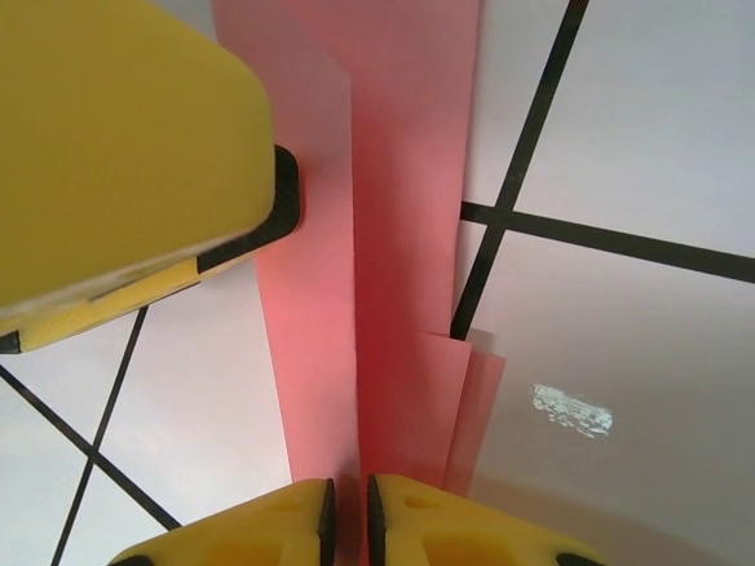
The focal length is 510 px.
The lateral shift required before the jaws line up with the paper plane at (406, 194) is 0.5 inches right.
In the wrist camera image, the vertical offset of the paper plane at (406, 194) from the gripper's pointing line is 1.8 inches up.
